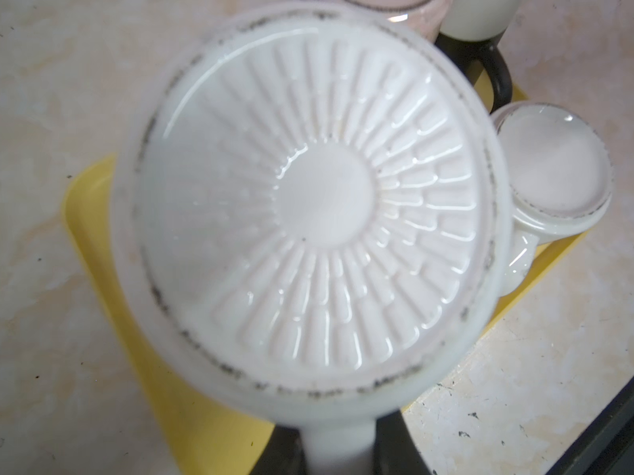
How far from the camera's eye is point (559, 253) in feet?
0.67

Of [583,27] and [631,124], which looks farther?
[583,27]

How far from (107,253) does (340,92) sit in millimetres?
224

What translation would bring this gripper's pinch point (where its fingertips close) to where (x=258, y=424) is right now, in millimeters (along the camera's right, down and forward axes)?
(-45, 72, 94)

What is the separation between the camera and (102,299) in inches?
7.85

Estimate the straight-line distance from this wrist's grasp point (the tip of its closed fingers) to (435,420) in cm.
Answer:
14.5

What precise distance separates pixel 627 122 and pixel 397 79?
13.72 inches

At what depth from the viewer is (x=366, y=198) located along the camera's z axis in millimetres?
70

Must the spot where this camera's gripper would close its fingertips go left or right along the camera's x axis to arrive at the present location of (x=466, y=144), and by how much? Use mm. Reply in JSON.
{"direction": "right", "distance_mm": 33}

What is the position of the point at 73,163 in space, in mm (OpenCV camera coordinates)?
(-201, -58, 235)

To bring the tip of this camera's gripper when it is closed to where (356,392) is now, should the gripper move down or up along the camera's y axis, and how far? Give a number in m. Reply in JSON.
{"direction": "up", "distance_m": 0.018}

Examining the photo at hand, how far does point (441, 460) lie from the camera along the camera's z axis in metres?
0.18

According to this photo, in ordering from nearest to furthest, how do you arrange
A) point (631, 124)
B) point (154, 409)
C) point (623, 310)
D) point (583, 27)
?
point (154, 409) → point (623, 310) → point (631, 124) → point (583, 27)

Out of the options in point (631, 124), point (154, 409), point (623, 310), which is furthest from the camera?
point (631, 124)

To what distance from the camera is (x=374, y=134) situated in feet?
0.23

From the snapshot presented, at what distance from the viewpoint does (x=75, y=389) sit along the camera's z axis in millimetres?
199

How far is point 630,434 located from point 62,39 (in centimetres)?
57.0

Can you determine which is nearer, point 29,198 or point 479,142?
point 479,142

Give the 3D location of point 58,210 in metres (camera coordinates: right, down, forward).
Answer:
(-0.204, -0.020, 0.226)

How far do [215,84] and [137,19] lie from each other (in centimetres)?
30.7

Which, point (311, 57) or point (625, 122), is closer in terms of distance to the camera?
point (311, 57)

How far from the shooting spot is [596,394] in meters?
0.19

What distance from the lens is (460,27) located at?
0.17m

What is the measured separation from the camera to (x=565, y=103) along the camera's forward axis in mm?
246

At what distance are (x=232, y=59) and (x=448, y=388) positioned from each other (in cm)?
22.8

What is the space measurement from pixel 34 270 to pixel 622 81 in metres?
0.56

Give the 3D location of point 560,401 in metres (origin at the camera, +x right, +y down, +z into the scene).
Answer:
(0.185, 0.116, 0.192)
